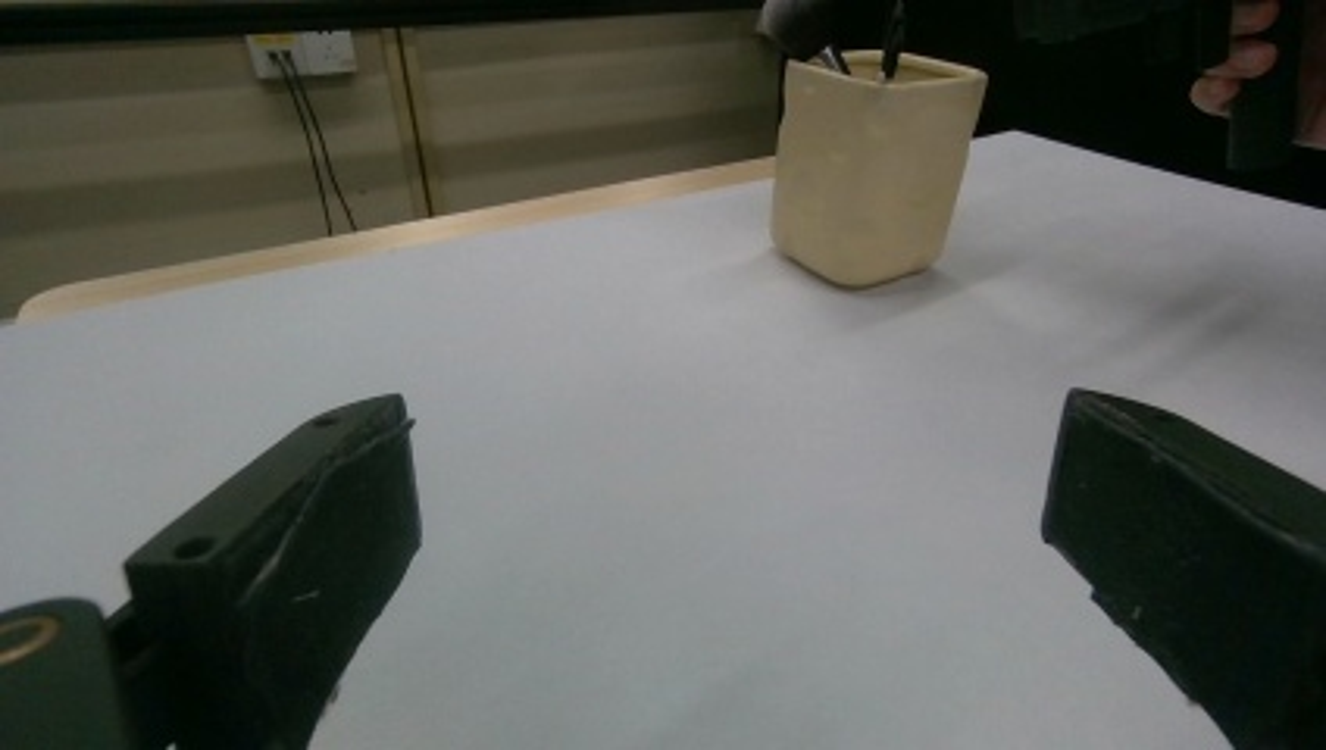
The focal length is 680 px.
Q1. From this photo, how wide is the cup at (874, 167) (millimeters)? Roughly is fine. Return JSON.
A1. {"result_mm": 97}

